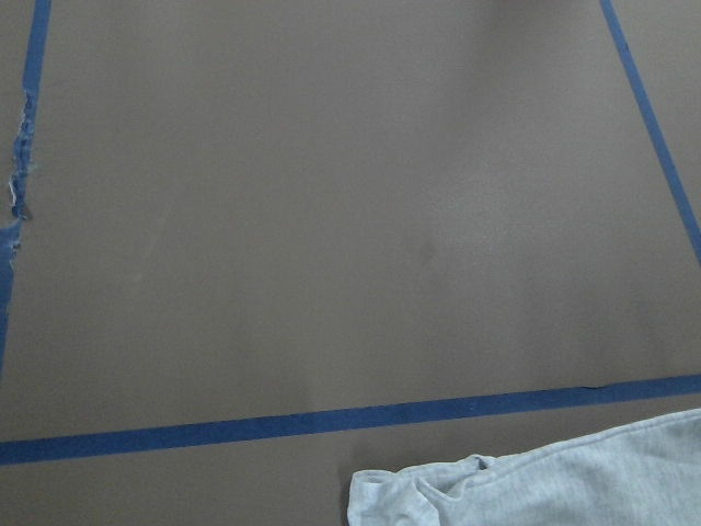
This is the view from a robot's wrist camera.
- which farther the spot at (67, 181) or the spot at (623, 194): The spot at (623, 194).
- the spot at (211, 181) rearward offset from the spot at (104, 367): 44 millimeters.
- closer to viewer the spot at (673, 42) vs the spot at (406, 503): The spot at (406, 503).
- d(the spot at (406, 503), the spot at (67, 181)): 244 millimeters.
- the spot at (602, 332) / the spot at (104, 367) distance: 264 millimeters.
